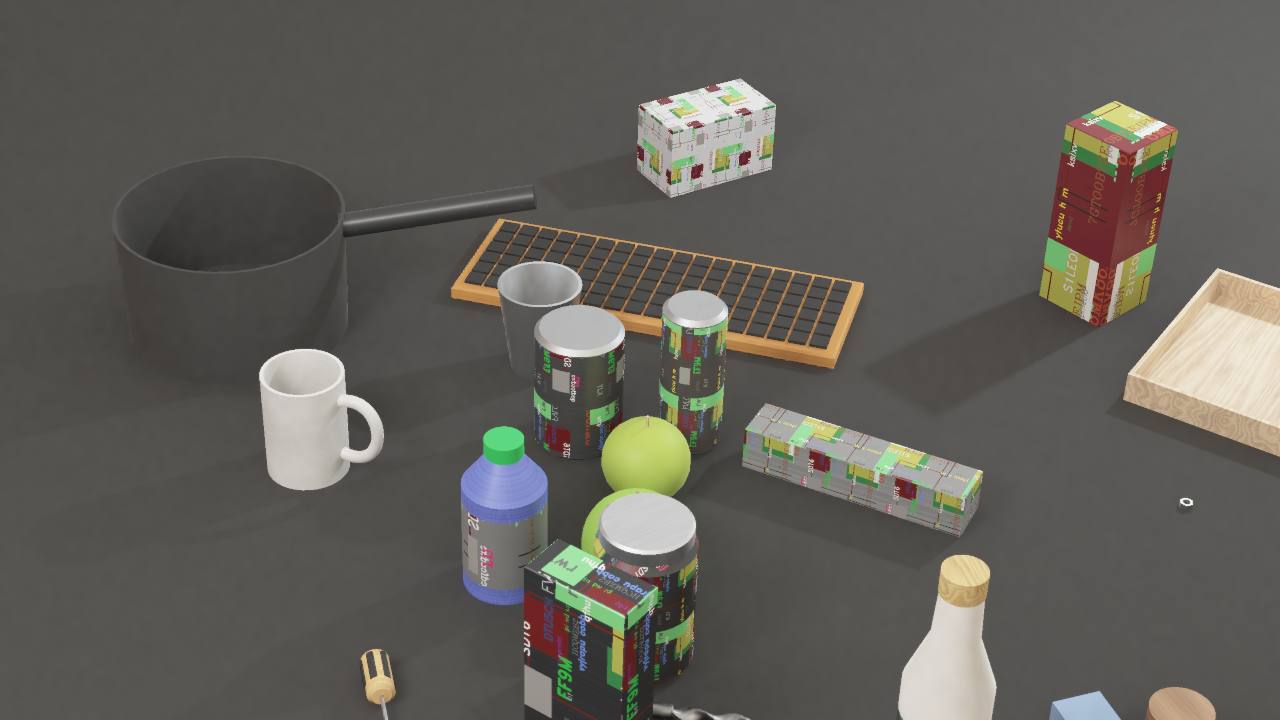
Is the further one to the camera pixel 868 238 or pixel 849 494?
pixel 868 238

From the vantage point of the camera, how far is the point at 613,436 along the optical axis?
67.67 inches

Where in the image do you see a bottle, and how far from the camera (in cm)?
(952, 651), 134.0 cm

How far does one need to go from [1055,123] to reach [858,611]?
2.745 feet

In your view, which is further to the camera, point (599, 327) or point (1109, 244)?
point (1109, 244)

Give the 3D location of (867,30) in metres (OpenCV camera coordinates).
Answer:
(0.260, -0.376, 2.465)

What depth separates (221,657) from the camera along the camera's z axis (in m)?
1.577

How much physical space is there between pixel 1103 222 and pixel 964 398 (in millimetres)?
208

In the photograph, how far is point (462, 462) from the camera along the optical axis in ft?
5.832

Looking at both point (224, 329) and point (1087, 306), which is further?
point (1087, 306)

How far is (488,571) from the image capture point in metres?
1.617

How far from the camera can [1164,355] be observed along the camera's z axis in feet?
6.333

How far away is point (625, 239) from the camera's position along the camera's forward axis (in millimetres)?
2074

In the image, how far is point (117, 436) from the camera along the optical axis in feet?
5.885

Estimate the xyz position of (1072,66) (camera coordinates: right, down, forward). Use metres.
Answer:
(0.482, -0.327, 2.405)

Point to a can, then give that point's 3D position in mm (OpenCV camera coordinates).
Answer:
[578,380], at (-49, 16, 1734)

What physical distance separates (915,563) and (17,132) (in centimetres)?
107.8

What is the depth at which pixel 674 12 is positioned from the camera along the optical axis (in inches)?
98.05

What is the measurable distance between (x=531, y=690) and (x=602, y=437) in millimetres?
363
